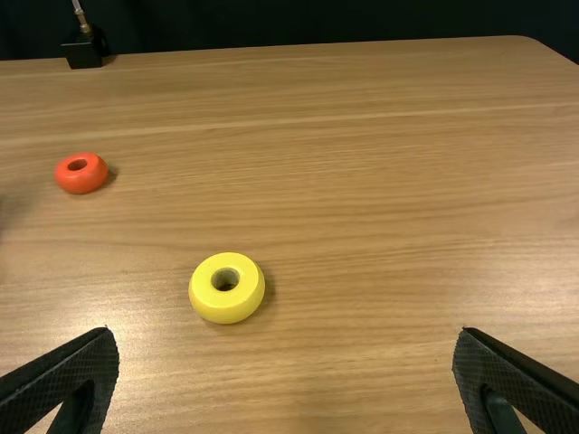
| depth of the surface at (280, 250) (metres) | 0.267 |
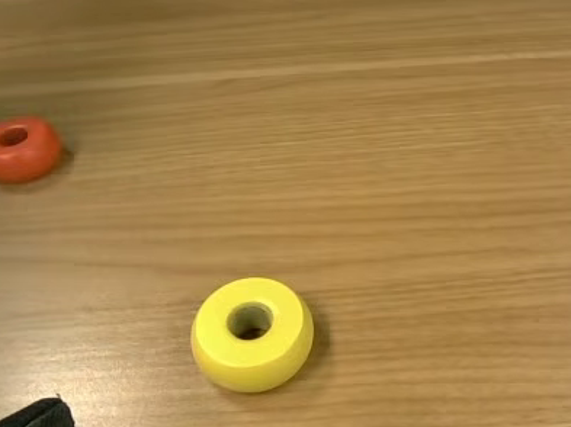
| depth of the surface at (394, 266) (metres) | 0.265 |
